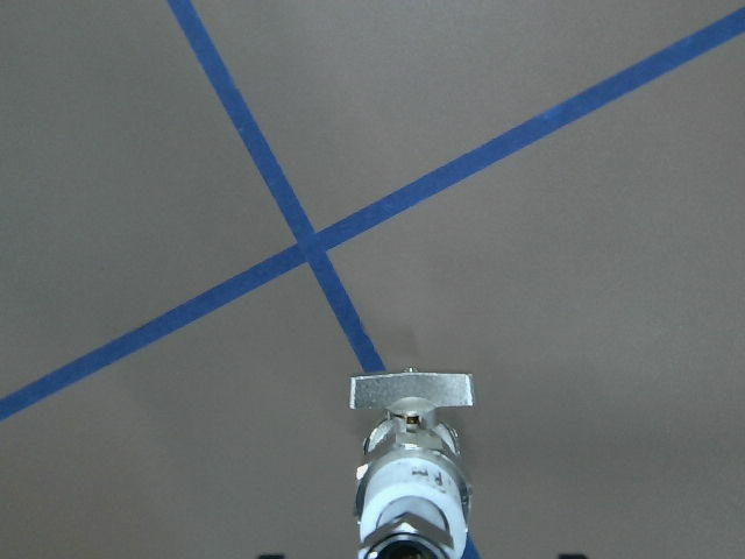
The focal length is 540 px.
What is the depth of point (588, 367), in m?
0.251
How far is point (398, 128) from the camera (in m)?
0.251
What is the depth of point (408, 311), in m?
0.256
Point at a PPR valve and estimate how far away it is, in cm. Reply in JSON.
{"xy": [412, 503], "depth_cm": 16.5}
